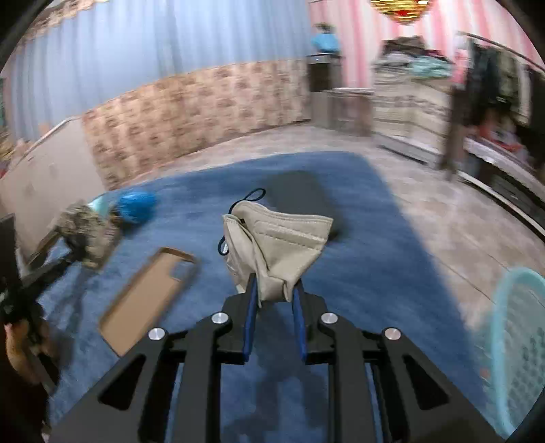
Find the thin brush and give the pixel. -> not in the image
